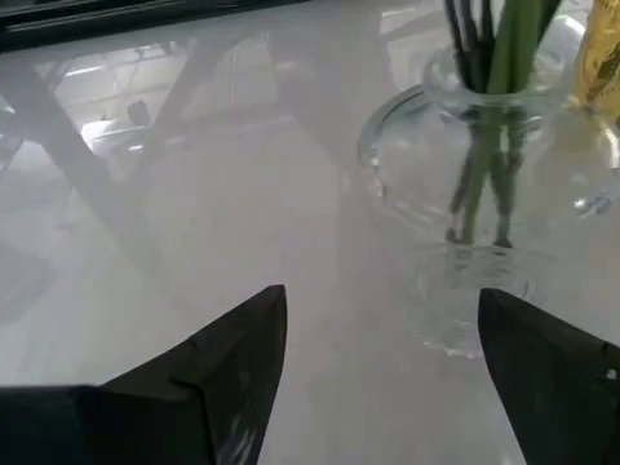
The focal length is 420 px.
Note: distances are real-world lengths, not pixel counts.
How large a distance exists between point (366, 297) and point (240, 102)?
7.87 inches

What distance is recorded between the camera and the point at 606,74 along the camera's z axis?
186 millimetres

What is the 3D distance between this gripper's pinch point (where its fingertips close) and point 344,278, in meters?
0.077

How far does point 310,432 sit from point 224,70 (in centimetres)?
30.4

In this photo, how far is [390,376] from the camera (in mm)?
150

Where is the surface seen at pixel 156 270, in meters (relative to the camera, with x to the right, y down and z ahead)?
(-0.074, 0.019, 0.209)

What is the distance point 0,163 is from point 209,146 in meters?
0.155

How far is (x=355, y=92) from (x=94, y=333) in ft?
0.726

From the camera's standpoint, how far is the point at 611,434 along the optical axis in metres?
0.057

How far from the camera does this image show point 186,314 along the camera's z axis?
0.186 m

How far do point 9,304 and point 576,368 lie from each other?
0.782 ft

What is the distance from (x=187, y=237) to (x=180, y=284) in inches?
1.25

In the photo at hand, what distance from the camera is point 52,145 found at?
31.4 cm

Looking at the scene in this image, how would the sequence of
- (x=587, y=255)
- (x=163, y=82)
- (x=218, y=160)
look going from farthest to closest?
(x=163, y=82) > (x=218, y=160) > (x=587, y=255)

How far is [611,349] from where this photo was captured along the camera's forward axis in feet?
0.219

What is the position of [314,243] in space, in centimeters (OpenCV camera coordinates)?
(0.3, 0.5, 20.2)

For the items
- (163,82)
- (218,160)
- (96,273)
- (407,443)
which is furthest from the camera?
(163,82)

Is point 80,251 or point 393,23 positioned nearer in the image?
point 80,251

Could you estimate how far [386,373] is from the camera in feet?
0.494

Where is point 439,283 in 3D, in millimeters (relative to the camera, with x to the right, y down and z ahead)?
(56, 22, 174)

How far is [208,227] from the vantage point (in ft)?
0.735

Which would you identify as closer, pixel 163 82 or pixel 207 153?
pixel 207 153

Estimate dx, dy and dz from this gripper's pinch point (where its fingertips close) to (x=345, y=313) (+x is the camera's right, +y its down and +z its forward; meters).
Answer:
(-0.004, 0.015, 0.064)

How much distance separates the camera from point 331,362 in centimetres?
15.8

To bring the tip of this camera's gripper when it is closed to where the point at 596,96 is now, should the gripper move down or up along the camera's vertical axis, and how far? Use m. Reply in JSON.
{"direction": "up", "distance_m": 0.087}

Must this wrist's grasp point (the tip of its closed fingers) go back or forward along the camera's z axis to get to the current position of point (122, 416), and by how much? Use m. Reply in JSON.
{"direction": "back", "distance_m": 0.066}

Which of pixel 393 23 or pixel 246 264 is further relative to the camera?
pixel 393 23
